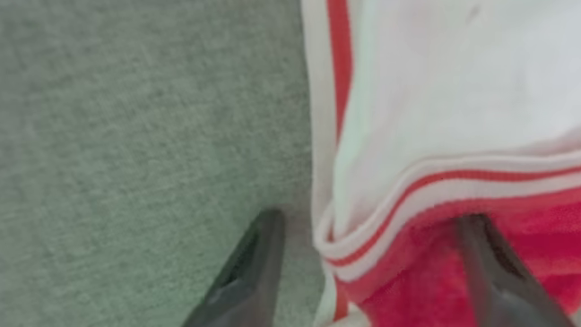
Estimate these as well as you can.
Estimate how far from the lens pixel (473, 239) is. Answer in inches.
approximately 3.3 in
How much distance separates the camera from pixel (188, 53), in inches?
approximately 3.0 in
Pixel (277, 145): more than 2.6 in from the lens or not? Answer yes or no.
yes
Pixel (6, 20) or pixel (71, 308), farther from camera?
pixel (71, 308)
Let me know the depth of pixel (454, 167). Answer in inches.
approximately 3.3 in
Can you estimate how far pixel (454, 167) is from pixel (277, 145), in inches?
approximately 1.4 in
